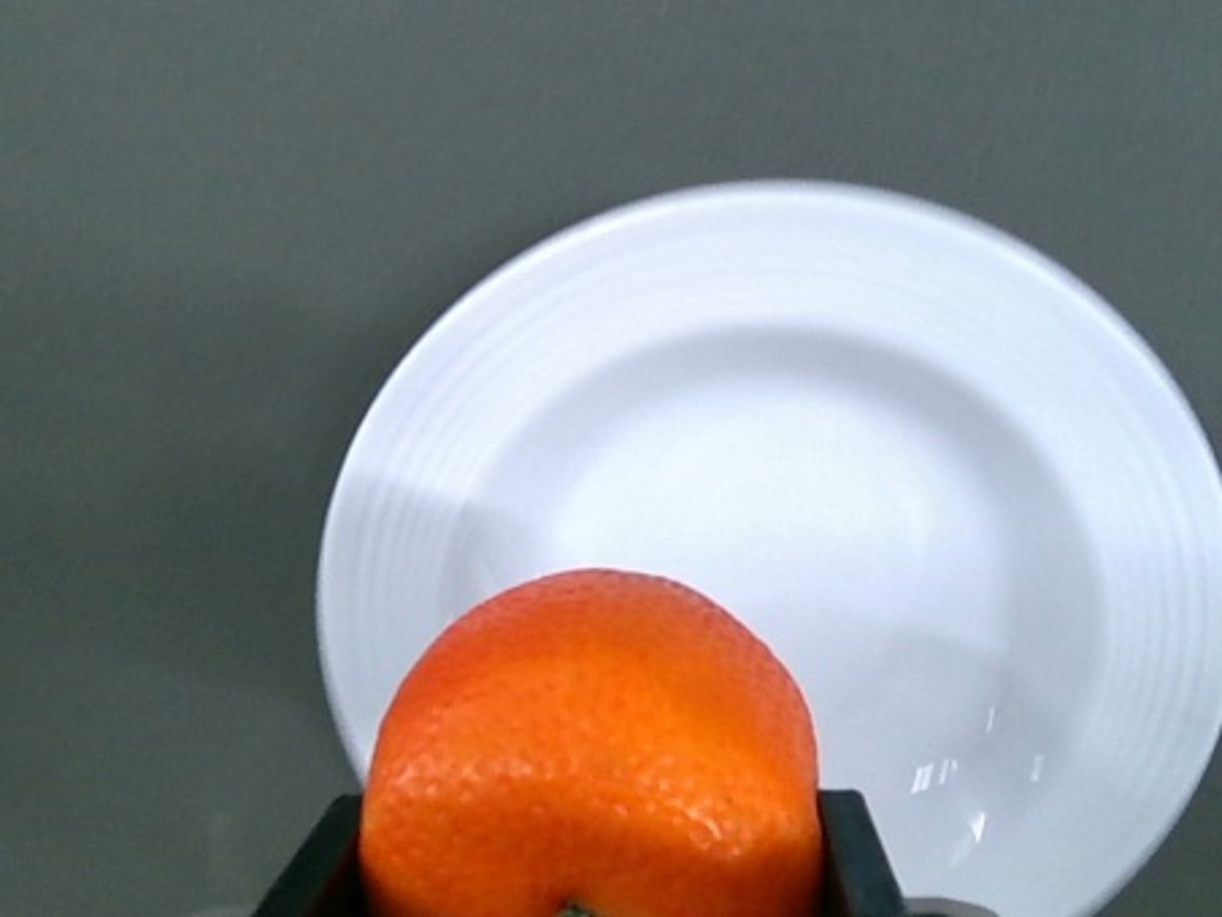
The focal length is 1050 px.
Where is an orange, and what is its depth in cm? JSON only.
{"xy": [596, 831], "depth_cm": 12.7}
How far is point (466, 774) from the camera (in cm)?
13.0
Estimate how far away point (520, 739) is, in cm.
13.1
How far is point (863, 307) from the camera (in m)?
0.230
